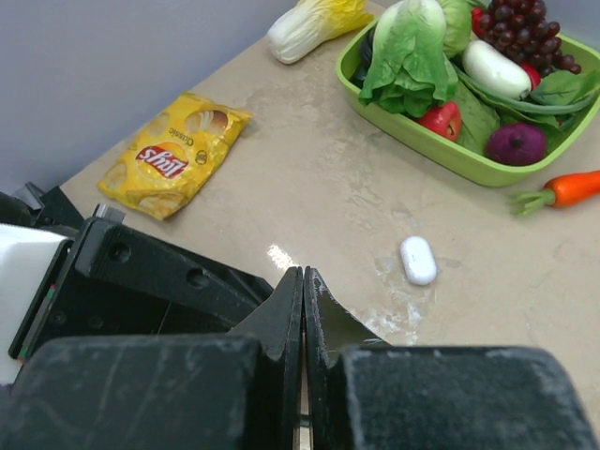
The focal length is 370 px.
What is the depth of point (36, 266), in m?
0.141
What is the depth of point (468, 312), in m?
0.467
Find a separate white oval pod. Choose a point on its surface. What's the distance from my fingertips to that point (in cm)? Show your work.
Where the fingertips would meet: at (303, 275), depth ≈ 14.9 cm
Separate white oval pod: at (419, 266), depth ≈ 47.6 cm
Ahead = object depth - fingertip depth = 47.6 - 14.9 = 32.7 cm
Right of the fingertips ≈ 14.6 cm
Down from the fingertips ≈ 2.9 cm
Total distance = √(ahead² + right² + down²) = √(32.7² + 14.6² + 2.9²) = 35.9 cm
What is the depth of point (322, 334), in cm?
8.0
